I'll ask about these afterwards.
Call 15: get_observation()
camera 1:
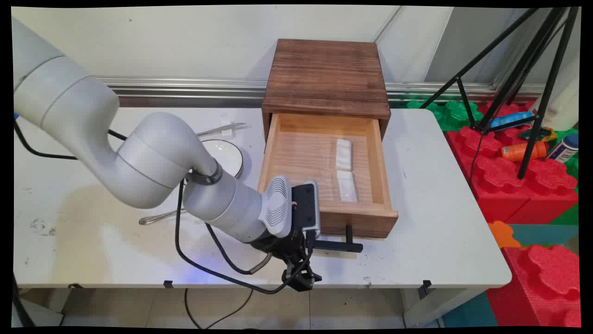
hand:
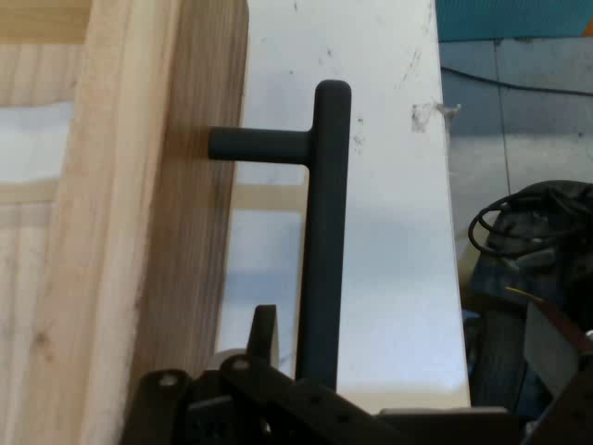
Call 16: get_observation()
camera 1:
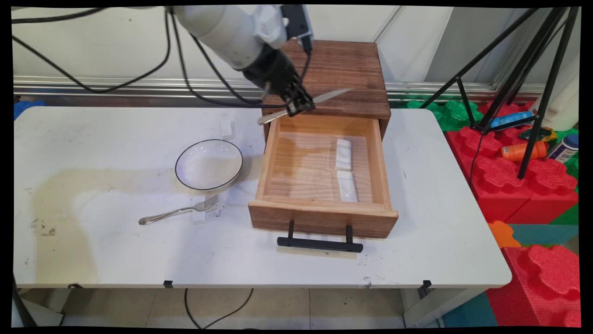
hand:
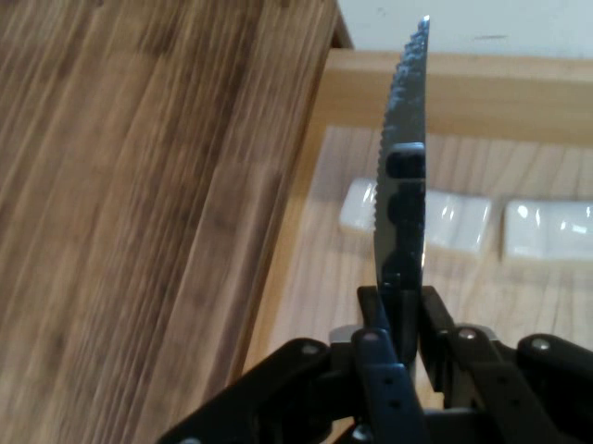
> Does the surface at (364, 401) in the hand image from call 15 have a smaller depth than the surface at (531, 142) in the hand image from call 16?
yes
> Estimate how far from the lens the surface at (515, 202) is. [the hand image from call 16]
398 millimeters
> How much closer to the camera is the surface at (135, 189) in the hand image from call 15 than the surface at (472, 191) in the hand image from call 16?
256 millimeters
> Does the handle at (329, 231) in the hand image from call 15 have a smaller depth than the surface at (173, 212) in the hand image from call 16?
yes
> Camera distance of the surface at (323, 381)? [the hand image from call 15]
188 millimeters
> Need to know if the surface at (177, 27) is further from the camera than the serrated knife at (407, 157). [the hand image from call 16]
yes
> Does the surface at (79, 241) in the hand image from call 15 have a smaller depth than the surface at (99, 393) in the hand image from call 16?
yes
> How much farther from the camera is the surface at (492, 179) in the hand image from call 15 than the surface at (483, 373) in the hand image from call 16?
697 millimeters
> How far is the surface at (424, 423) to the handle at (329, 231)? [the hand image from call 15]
104 millimeters
